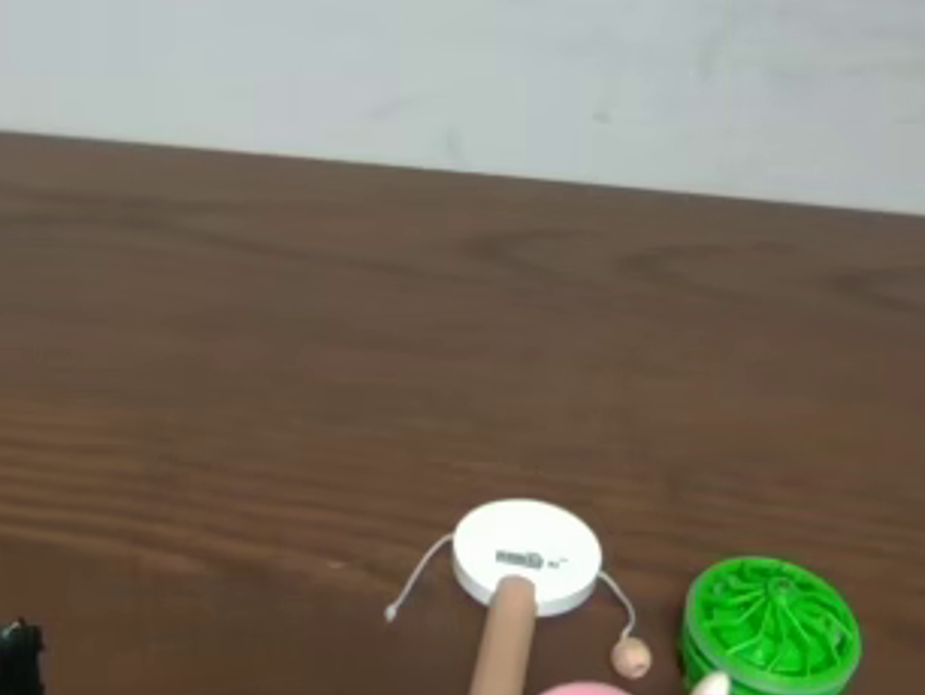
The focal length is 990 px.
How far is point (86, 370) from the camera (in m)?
0.417
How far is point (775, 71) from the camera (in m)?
0.564
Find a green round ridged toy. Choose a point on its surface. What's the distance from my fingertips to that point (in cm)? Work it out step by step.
Where the fingertips would meet: at (493, 679), depth ~ 9.5 cm
Green round ridged toy: at (769, 617), depth ~ 29.1 cm
Forward = object depth - fingertip depth = 29.1 - 9.5 = 19.6 cm
Right of the fingertips ~ 8.0 cm
Down from the fingertips ~ 5.1 cm
Total distance = sqrt(forward**2 + right**2 + down**2) = sqrt(19.6**2 + 8.0**2 + 5.1**2) = 21.8 cm
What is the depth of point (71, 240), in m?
0.514
